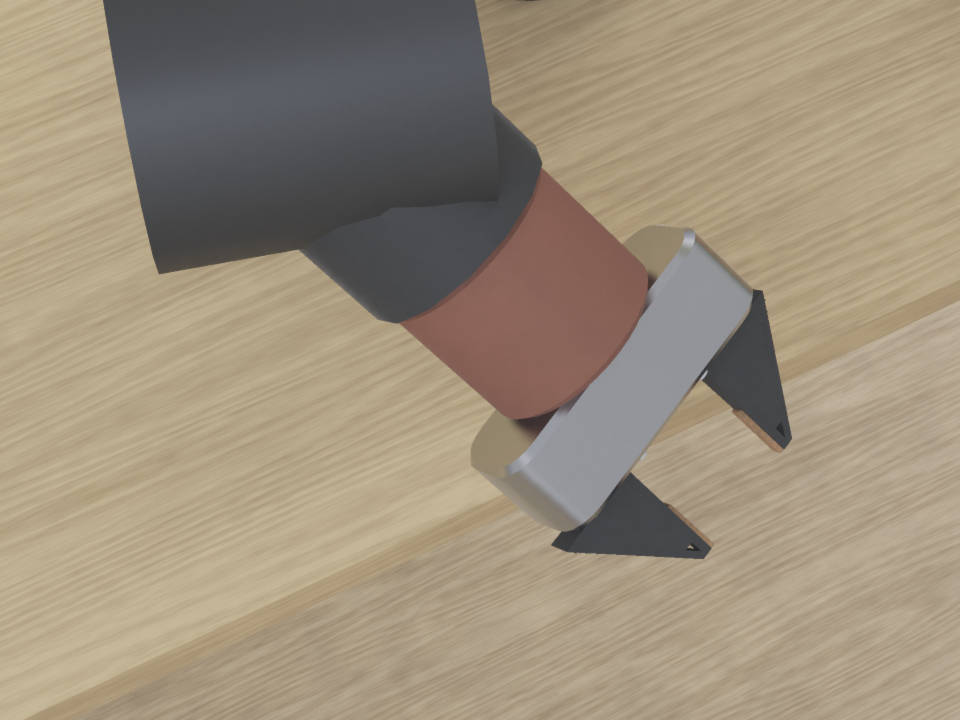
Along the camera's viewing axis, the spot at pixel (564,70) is 963mm out.
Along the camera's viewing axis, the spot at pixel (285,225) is 665mm out.
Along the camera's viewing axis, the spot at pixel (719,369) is 752mm out.
